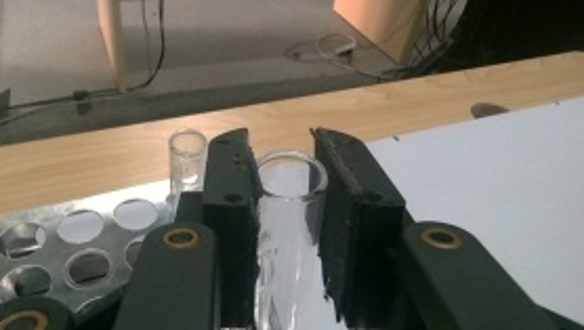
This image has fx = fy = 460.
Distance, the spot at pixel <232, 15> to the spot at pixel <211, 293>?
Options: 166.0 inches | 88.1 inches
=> 88.1 inches
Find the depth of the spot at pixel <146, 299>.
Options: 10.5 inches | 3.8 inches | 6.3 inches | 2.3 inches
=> 2.3 inches
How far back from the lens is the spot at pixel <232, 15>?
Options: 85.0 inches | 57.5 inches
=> 85.0 inches
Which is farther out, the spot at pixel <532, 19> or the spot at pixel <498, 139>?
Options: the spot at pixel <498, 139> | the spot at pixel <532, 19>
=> the spot at pixel <532, 19>
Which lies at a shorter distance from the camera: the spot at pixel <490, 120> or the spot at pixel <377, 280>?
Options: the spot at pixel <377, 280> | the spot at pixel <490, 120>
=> the spot at pixel <377, 280>
